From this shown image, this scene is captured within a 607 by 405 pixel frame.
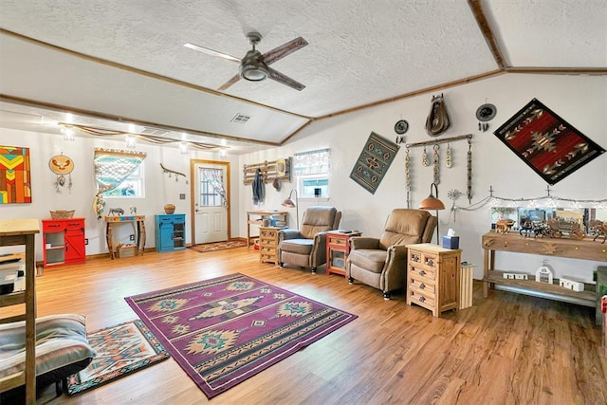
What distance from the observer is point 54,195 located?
17.0ft

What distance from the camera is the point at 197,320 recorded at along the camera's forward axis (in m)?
2.80

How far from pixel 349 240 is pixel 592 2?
321 centimetres

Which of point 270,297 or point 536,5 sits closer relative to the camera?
point 536,5

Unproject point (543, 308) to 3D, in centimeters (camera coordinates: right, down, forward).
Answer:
(262, 116, 311)

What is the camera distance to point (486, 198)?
380 cm

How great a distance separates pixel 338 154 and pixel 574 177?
3.33 metres

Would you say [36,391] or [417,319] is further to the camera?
[417,319]

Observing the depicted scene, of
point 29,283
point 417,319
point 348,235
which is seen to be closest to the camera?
point 29,283

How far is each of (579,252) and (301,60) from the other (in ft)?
11.4

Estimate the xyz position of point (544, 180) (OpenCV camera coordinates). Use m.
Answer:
(2.88, -0.26, 3.41)

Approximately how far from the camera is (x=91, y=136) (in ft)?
17.7

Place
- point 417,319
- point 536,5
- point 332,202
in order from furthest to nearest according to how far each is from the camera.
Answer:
point 332,202
point 417,319
point 536,5

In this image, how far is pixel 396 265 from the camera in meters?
3.38

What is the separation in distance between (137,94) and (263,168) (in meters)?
3.45

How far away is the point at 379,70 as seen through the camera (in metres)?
3.57

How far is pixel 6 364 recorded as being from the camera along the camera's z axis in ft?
5.02

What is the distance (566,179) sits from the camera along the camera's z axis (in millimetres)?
3289

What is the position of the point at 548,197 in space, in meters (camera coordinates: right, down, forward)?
(2.90, -0.06, 3.38)

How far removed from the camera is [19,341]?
1.82 meters

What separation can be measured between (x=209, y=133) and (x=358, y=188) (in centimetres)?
295

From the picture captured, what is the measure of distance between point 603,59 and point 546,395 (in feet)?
10.2

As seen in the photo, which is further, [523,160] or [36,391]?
[523,160]
